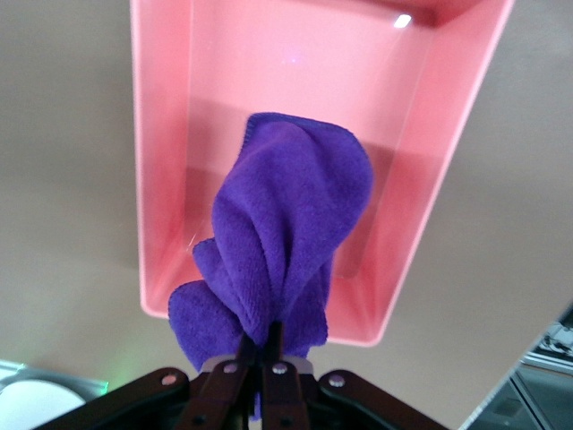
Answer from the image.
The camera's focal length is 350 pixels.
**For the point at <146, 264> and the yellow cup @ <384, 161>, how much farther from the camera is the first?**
Not found.

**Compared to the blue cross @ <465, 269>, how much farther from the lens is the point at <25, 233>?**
Can't see any blue cross.

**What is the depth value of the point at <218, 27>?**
31.0 centimeters.

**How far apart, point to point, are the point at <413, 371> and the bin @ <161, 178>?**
44.7 centimeters.

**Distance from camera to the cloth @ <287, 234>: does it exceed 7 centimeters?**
Yes.

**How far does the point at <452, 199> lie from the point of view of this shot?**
38.5 centimeters.

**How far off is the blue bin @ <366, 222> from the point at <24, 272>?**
Blue bin not visible.

